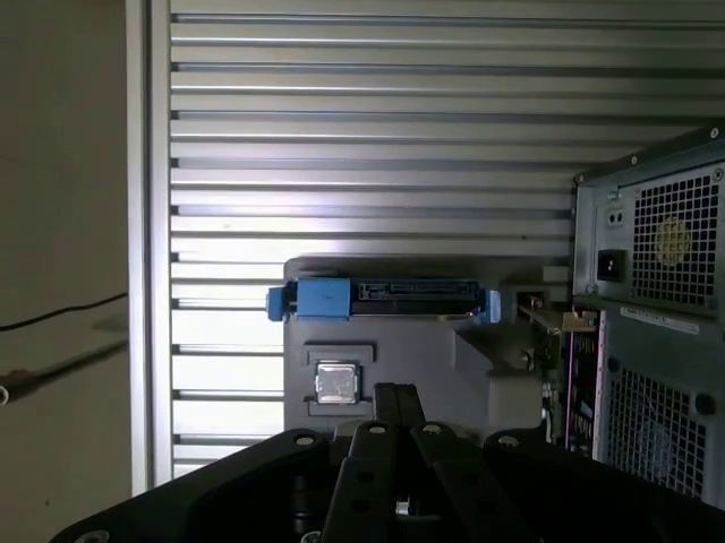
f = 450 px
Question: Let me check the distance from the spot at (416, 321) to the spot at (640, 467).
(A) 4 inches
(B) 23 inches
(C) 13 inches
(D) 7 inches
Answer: D

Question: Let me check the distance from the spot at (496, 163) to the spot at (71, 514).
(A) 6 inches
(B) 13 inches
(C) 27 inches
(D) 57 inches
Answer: D

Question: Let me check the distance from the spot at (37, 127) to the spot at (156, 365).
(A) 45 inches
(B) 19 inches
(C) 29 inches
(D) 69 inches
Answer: A

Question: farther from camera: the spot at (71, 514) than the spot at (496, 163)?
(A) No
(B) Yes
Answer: B

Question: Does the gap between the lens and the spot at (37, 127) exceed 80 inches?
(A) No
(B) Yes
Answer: A

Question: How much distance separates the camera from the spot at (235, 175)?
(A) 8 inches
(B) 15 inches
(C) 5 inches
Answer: B

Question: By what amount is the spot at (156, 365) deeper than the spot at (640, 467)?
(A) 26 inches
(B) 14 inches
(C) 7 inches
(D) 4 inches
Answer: D

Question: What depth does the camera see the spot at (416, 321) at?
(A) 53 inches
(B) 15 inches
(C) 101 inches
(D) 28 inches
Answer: B

